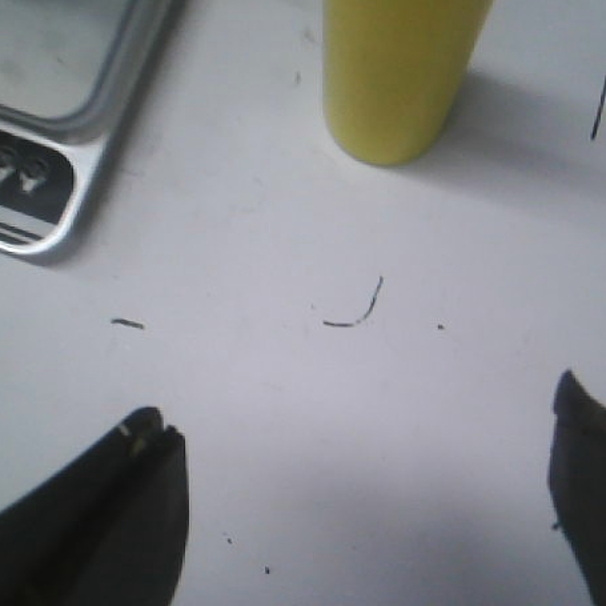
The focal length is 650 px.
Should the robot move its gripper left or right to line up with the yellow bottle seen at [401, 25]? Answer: Right
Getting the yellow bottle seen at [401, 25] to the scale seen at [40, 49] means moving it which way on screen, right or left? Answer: Left
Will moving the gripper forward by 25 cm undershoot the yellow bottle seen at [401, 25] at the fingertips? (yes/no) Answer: No
